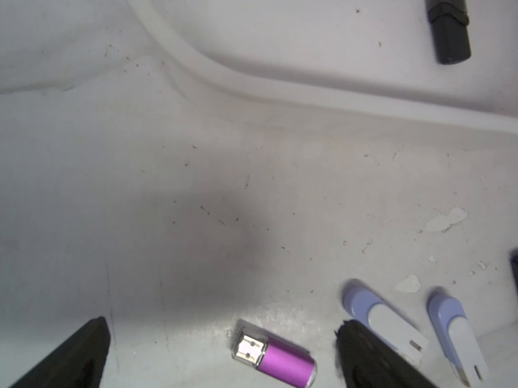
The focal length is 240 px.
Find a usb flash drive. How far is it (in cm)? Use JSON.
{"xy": [368, 309], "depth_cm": 14.1}
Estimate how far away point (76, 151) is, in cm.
12.5
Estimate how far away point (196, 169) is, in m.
0.134
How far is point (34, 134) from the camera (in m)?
0.123
